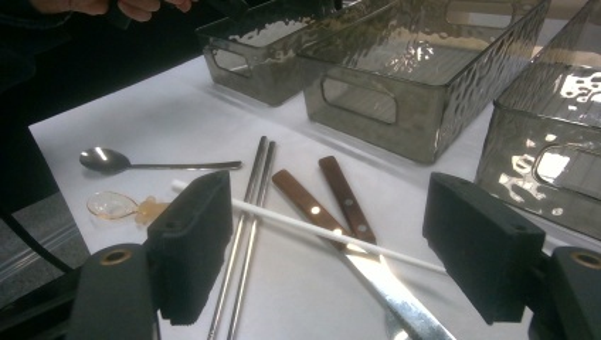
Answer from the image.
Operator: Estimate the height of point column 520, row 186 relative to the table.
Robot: approx. 2.4 cm
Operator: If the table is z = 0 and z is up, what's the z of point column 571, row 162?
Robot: approx. 5.2 cm
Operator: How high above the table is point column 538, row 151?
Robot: approx. 5.5 cm
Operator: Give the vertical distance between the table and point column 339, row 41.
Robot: approx. 6.5 cm
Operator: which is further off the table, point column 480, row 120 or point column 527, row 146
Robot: point column 527, row 146
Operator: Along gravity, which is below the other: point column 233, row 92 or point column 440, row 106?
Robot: point column 233, row 92
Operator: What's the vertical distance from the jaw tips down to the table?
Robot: approx. 10.8 cm
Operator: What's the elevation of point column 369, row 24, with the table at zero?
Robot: approx. 6.5 cm
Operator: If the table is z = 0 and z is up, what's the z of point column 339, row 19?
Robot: approx. 6.5 cm
